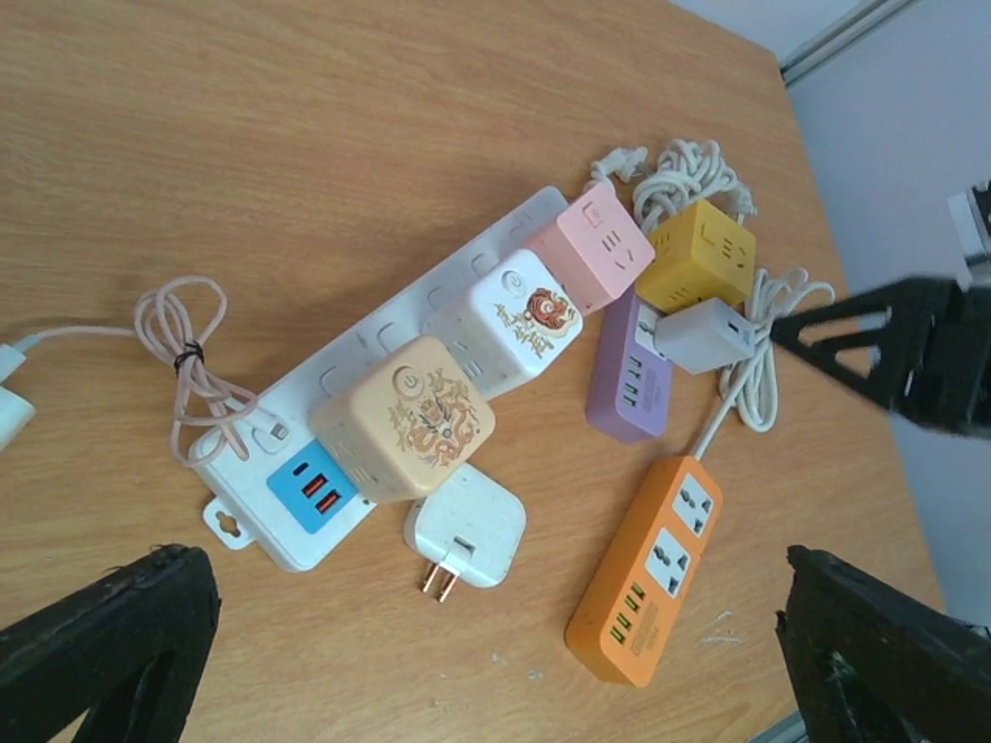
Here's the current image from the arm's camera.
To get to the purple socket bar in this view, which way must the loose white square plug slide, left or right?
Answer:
right
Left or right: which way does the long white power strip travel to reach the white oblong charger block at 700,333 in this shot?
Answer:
right
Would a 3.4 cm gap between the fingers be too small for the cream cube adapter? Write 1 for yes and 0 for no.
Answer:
1
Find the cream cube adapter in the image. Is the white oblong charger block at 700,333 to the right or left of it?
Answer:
right
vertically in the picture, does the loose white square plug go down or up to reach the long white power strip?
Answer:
up
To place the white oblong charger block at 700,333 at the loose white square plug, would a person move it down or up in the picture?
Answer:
down
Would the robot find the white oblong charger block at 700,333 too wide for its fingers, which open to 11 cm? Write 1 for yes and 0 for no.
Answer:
0
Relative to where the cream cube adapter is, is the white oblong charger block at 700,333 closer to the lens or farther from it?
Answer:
farther
